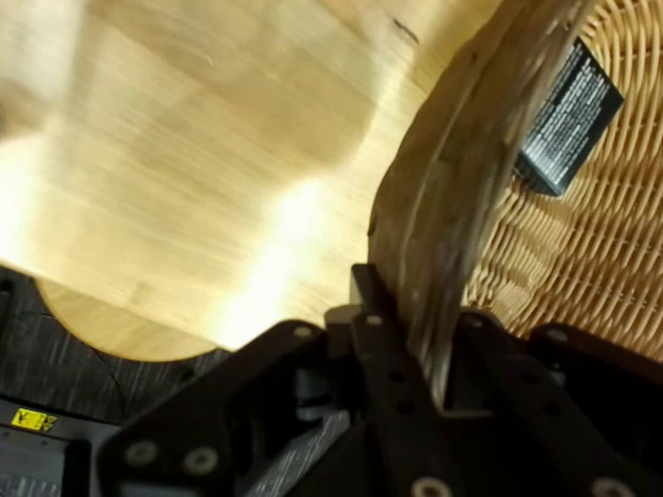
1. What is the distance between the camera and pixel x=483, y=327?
approximately 12.8 centimetres
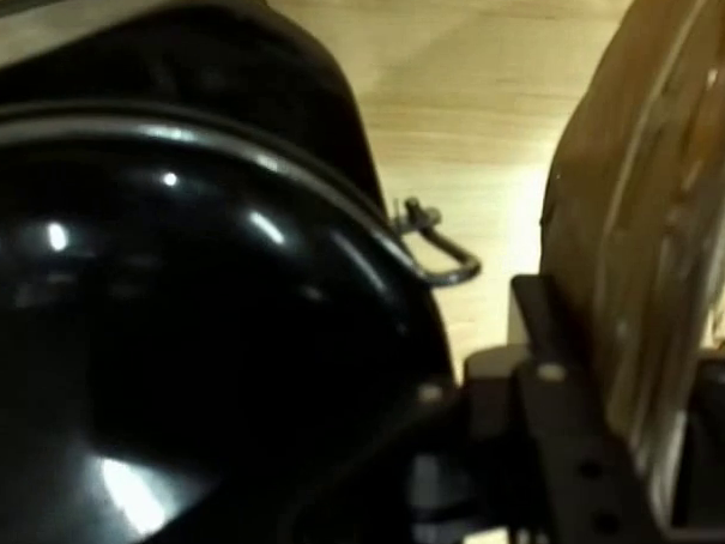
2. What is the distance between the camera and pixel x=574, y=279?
approximately 14.6 centimetres
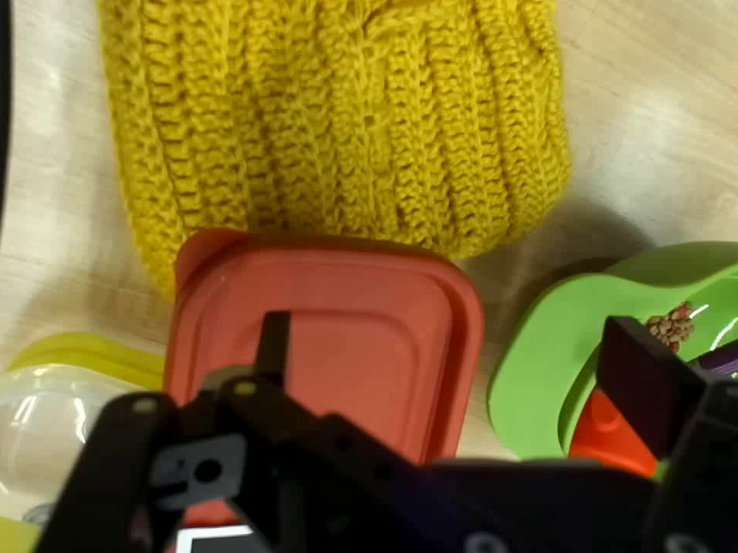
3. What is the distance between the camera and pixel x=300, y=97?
approximately 21.5 centimetres
